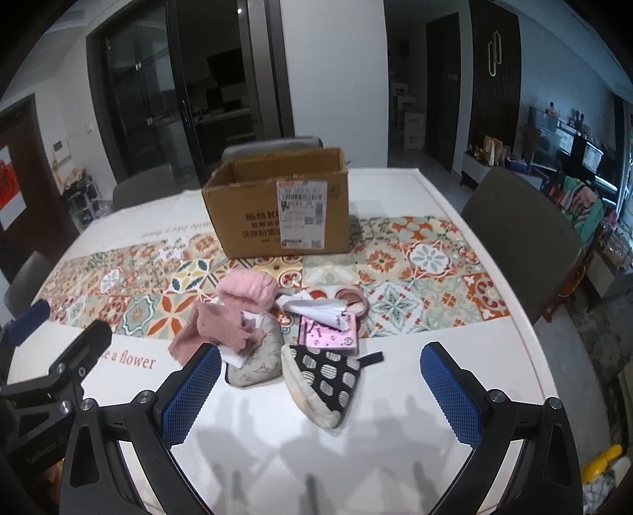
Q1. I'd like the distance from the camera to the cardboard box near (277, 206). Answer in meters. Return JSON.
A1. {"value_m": 0.360}

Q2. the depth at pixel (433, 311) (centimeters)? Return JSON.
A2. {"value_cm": 32.4}

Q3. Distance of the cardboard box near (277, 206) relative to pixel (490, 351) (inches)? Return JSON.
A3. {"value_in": 14.9}

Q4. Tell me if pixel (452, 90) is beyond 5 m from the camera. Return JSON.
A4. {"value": false}

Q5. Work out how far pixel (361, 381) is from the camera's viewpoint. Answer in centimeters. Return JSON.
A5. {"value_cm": 26.5}

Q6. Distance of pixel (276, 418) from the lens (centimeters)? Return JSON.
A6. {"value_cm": 23.9}

